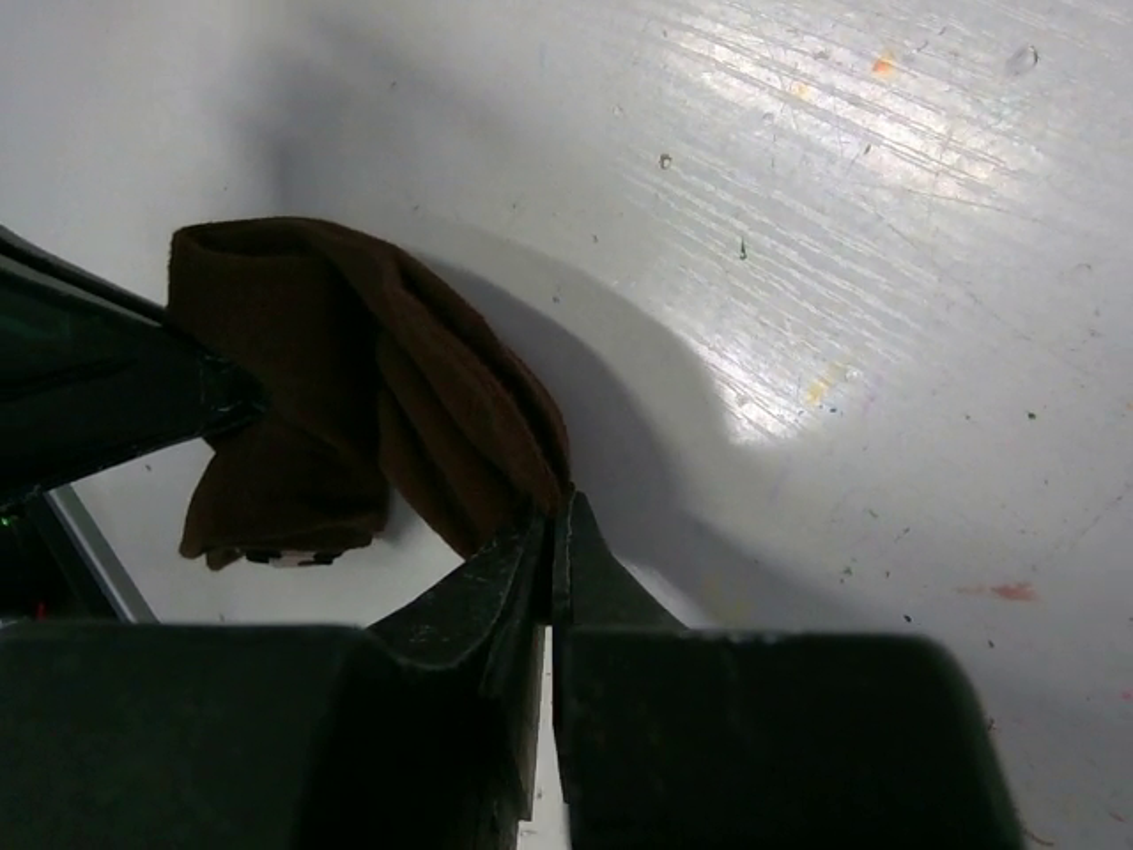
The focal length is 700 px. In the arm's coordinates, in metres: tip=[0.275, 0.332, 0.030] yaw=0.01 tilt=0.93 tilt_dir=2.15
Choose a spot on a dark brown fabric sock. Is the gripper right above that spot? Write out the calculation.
Dark brown fabric sock: at (395, 388)
Spot straight below the gripper: (605, 491)
Error right in the image ≈ -0.052 m
Error up in the image ≈ 0.023 m
Image right, in the arm's axes = (cos(yaw), sin(yaw)) = (cos(0.01), sin(0.01)) = (1.000, 0.010)
Image up, in the arm's axes = (-sin(yaw), cos(yaw)) = (-0.010, 1.000)
Move = error right × image right + error up × image up = -0.052 × (1.000, 0.010) + 0.023 × (-0.010, 1.000) = (-0.052, 0.022) m
Target = tip + move = (0.275, 0.332) + (-0.052, 0.022) = (0.223, 0.354) m
Distance to move = √((-0.052)² + 0.022²) = 0.056 m
Lined up (within 0.02 m)? 0.056 ≥ 0.02, so no
